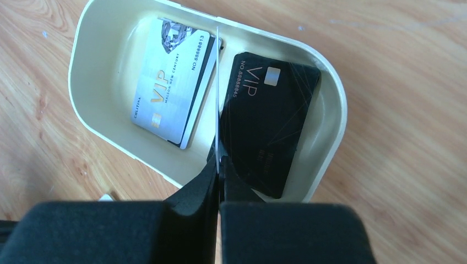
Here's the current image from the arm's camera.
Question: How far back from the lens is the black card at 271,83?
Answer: 15.3 centimeters.

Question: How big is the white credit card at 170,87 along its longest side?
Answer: 8.8 centimeters.

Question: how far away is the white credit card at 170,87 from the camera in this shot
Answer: 18.5 centimeters.

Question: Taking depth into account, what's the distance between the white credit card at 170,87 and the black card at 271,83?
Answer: 8.0 centimeters.

